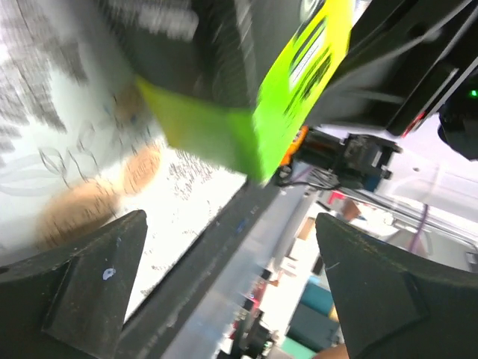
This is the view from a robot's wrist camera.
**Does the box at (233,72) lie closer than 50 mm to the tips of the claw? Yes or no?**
No.

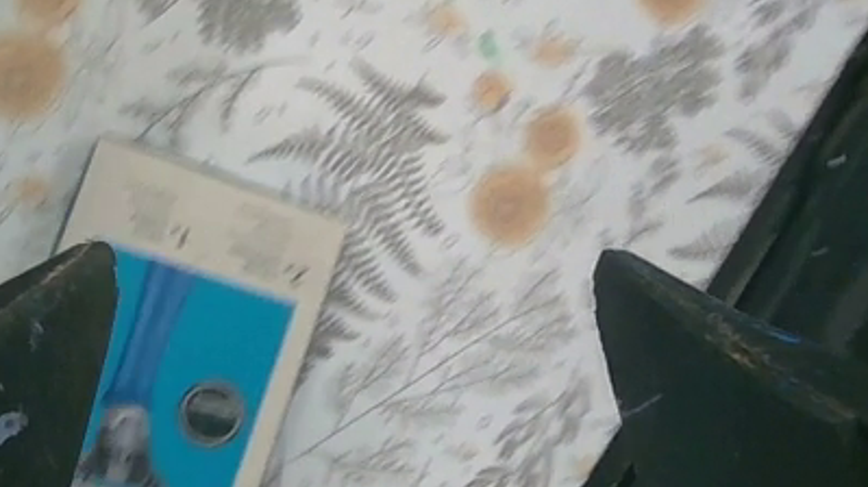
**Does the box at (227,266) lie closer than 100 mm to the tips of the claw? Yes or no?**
No.

